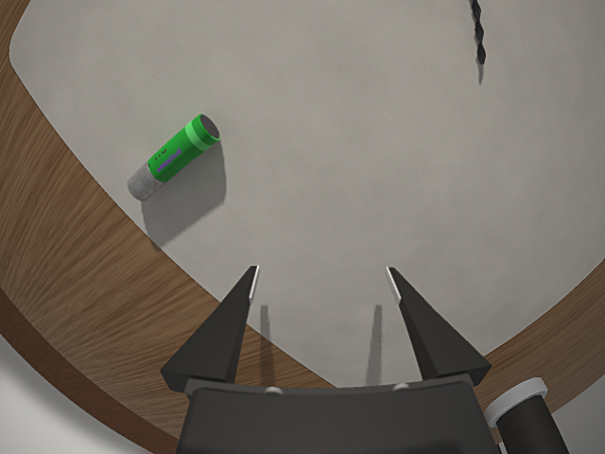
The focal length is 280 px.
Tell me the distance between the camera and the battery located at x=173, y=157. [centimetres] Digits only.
10.9
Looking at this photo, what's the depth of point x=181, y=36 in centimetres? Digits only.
9.8
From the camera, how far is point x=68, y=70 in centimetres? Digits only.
9.9
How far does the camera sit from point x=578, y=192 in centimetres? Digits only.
12.5
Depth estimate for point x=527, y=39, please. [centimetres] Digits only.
8.9
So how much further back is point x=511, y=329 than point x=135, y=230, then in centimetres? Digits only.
3.7
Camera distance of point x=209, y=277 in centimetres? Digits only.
15.4
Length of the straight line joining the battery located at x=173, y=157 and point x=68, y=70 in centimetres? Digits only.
9.0
